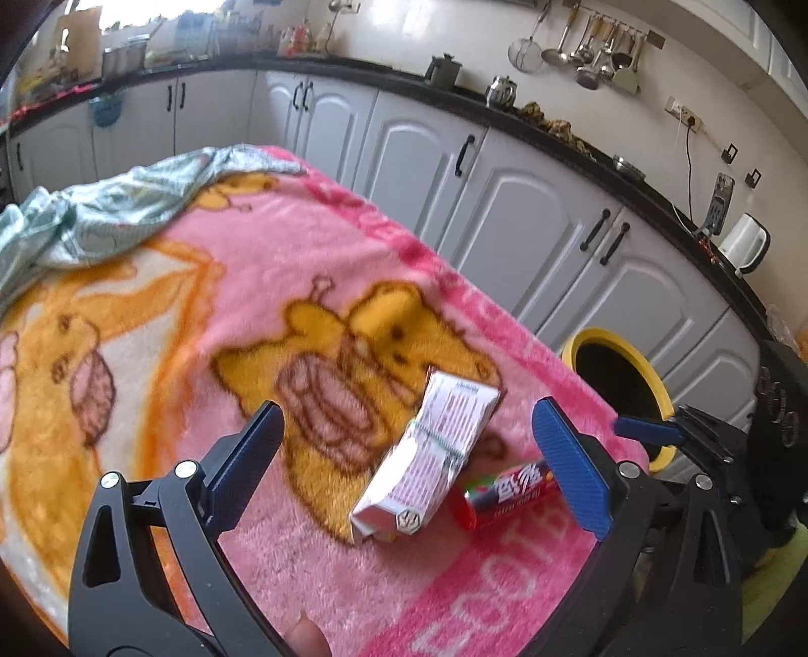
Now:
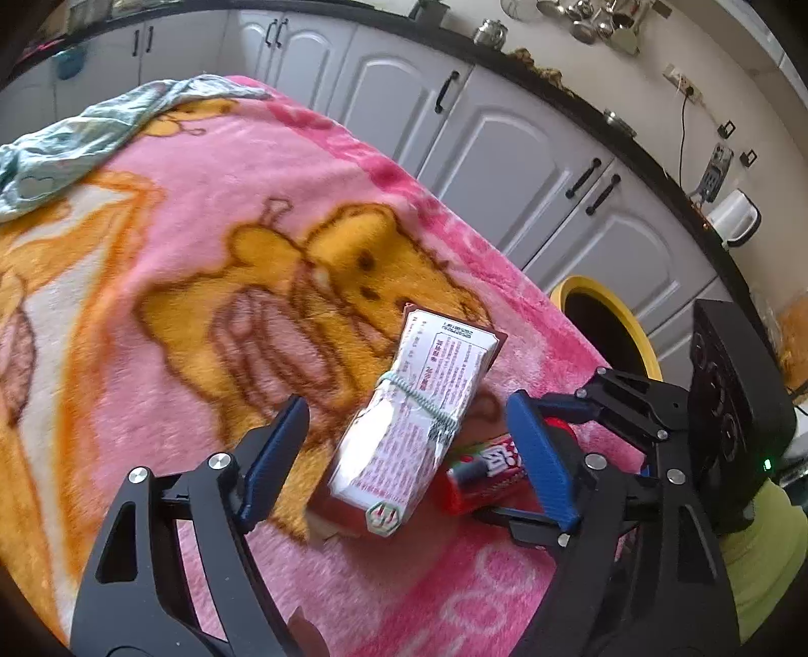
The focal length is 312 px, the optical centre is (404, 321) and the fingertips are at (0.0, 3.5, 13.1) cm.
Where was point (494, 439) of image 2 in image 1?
[503, 472]
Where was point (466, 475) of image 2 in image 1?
[480, 500]
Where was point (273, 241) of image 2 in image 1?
[322, 315]
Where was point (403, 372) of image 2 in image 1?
[425, 419]
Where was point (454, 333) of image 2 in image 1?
[464, 389]
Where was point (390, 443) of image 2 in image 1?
[414, 469]
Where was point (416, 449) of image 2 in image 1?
[434, 473]
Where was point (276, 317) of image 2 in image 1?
[328, 377]
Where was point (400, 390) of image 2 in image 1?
[423, 431]
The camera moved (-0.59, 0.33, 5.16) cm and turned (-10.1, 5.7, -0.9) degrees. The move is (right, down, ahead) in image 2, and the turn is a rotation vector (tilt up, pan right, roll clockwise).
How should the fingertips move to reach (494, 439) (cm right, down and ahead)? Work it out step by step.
Same point in image 1: (503, 472)
Lens distortion: too large to triangulate
Depth by eye ≈ 14.6 cm
Right of the camera ≈ 4.6 cm
Down from the camera ≈ 6.0 cm
Offset = (right, down, depth) - fingertips = (4.6, 6.0, 14.6) - (0.0, 3.5, 13.1) = (4.6, 2.5, 1.5) cm
Is that point where the fingertips would close? no
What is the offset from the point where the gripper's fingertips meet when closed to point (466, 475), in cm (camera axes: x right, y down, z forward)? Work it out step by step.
Same point in image 1: (480, 500)
Lens distortion: too large to triangulate
Depth by eye ≈ 12.3 cm
Right of the camera ≈ 2.7 cm
Down from the camera ≈ 6.8 cm
Offset = (right, down, depth) - fingertips = (2.7, 6.8, 12.3) - (0.0, 3.5, 13.1) = (2.7, 3.3, -0.8) cm
Is that point where the fingertips would close? no
